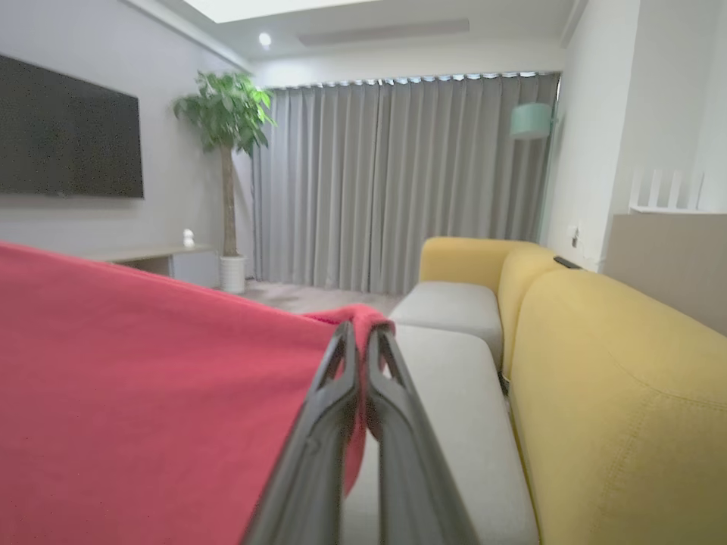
* **estimated depth of the wall TV at [26, 122]:** 2.01 metres.
* **estimated depth of the spot at pixel [80, 78]:** 2.29 metres.
* **estimated depth of the spot at pixel [173, 256]:** 2.76 metres.
* **estimated depth of the potted plant at [224, 136]:** 3.41 metres.
* **estimated depth of the spot at pixel [221, 167]:** 3.63 metres.
